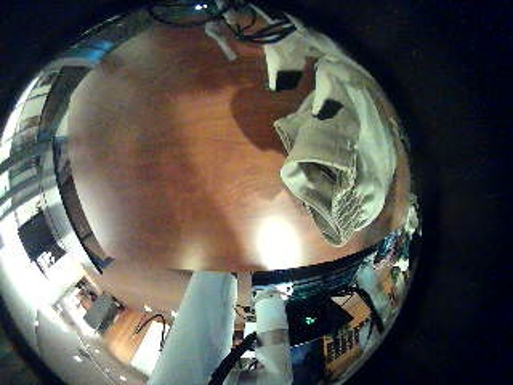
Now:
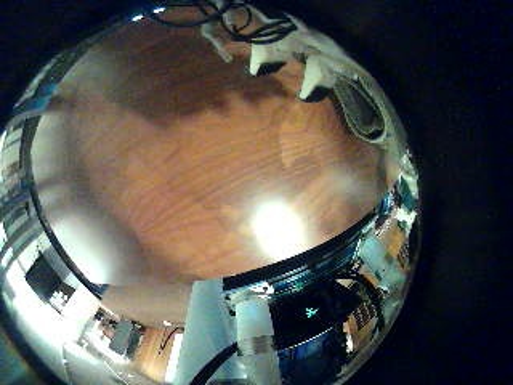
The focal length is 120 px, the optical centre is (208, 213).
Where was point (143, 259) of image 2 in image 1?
[218, 242]
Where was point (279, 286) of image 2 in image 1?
[296, 290]
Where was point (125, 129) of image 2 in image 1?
[269, 124]
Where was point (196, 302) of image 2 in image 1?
[194, 294]
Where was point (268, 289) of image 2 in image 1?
[290, 290]
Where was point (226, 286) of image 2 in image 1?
[256, 282]
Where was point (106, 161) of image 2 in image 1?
[235, 139]
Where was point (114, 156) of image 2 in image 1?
[248, 140]
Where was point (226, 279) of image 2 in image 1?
[256, 276]
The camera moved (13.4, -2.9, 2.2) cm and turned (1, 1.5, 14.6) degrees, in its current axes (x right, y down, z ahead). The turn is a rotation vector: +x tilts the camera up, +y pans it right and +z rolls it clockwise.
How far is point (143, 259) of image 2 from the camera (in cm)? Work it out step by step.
In image 1: (218, 242)
Lens distortion: too large to triangulate
Estimated depth ~ 18.0 cm
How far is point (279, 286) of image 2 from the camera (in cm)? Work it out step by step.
In image 1: (296, 290)
Lens distortion: too large to triangulate
Estimated depth ~ 27.1 cm
